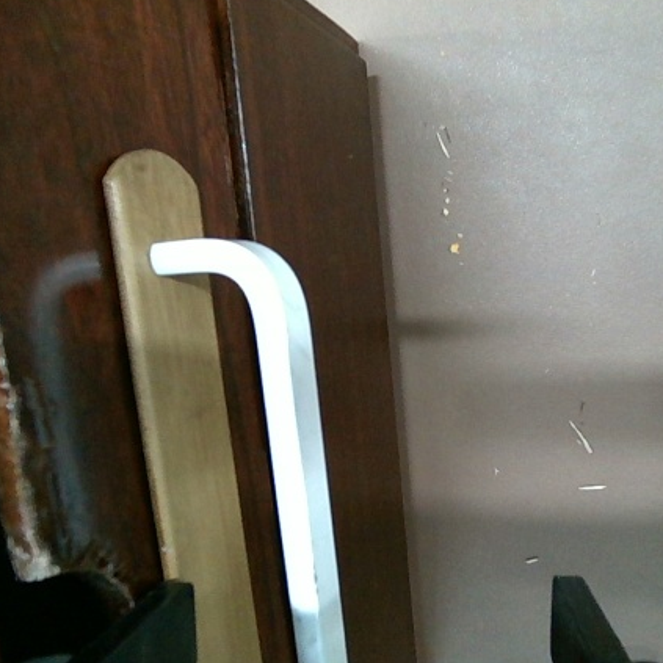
- For alignment with the white handle at pixel column 273, row 290, would you move the gripper left or right? Answer in JSON.
- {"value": "left"}
- End effector frame, image vertical: up or down toward the white handle at pixel column 273, row 290? Answer in JSON.
- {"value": "up"}
